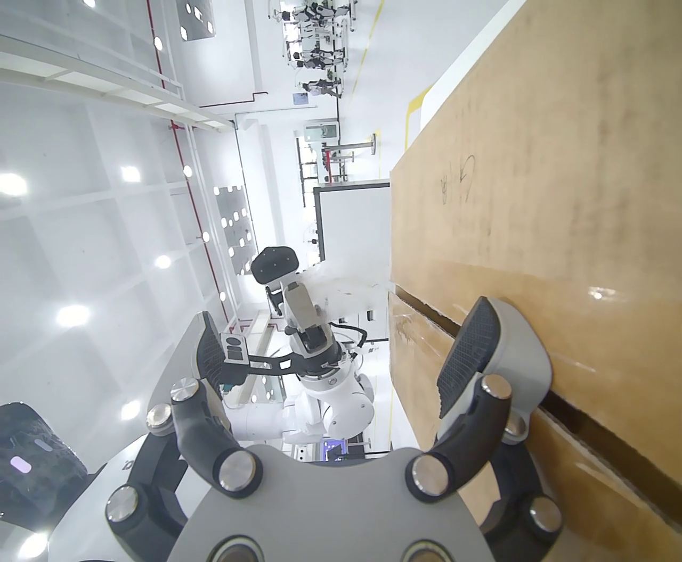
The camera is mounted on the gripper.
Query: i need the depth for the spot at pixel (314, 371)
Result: 32.2 cm
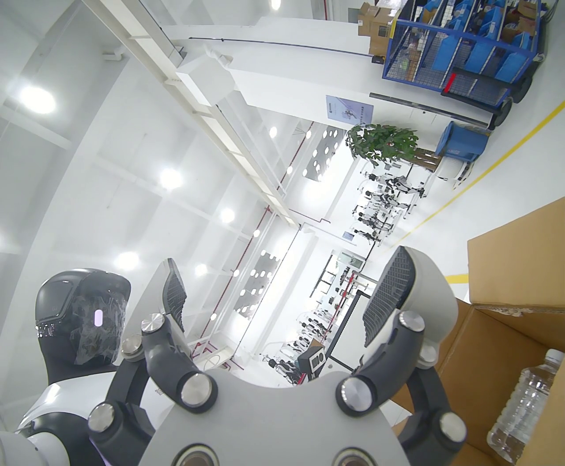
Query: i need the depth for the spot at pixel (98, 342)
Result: 47.0 cm
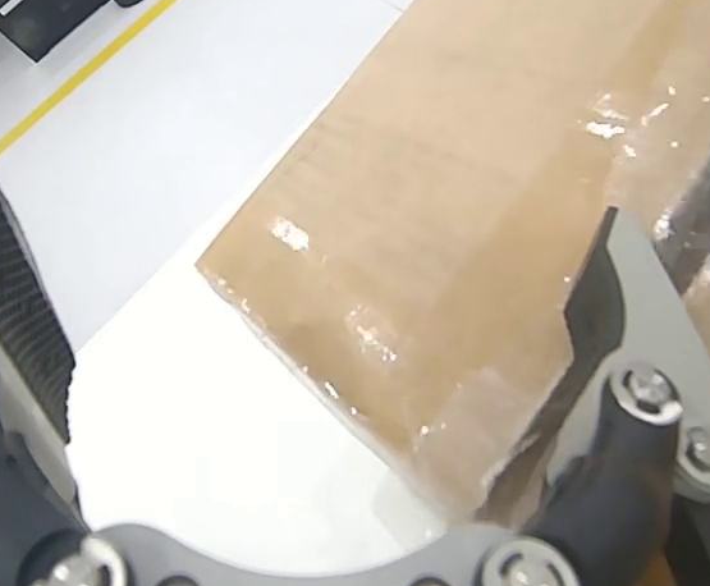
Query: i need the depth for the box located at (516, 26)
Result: 18.3 cm
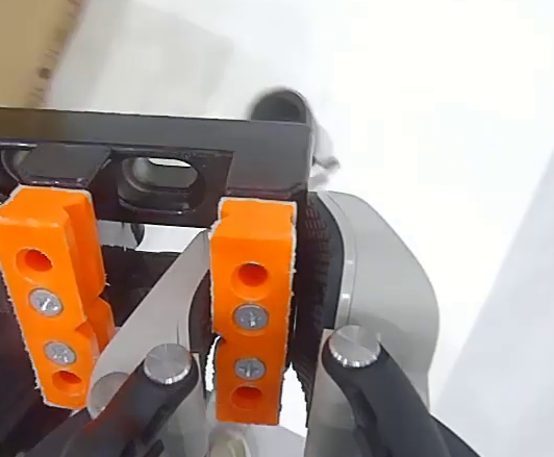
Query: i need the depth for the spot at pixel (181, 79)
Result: 45.8 cm
